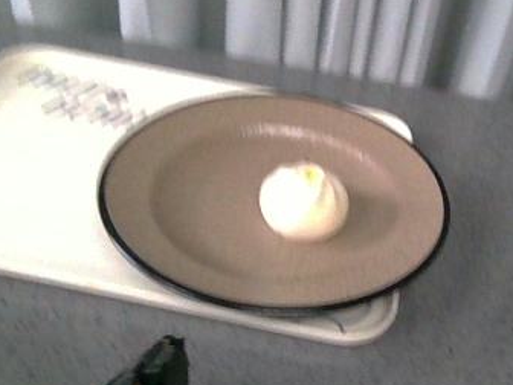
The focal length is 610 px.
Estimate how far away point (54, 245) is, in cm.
39.4
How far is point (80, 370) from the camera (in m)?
0.33
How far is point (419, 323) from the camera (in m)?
0.39
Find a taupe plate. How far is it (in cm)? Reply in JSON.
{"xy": [179, 184], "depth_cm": 42.9}
